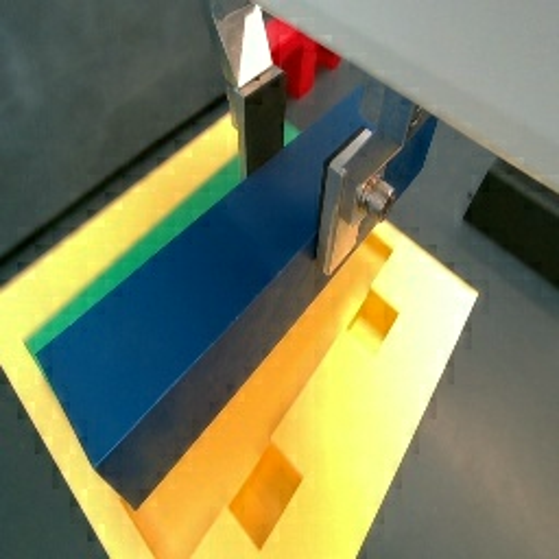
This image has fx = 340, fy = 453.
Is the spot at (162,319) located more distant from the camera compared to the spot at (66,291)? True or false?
False
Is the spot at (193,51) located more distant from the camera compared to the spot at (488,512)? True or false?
True
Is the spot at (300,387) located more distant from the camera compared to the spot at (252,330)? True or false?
True
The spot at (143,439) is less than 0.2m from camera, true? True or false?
True
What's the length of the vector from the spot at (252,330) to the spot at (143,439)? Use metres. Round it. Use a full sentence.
Taking depth into account, the spot at (252,330) and the spot at (143,439) are 0.04m apart.
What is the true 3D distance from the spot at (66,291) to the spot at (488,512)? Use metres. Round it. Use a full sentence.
The straight-line distance between the spot at (66,291) and the spot at (488,512) is 0.29m.
